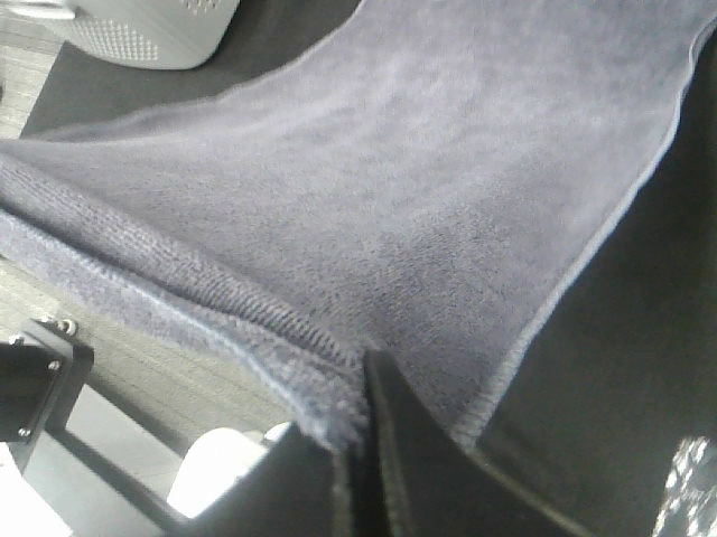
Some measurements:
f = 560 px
proximity winner point x=33, y=371 vs point x=455, y=445: point x=455, y=445
proximity winner point x=610, y=317 vs the basket at x=146, y=28: point x=610, y=317
proximity winner point x=278, y=41 vs point x=687, y=311: point x=687, y=311
proximity winner point x=146, y=93 vs point x=620, y=305: point x=620, y=305
Distance (the basket at x=146, y=28, point x=620, y=305) (centimeters): 48.8
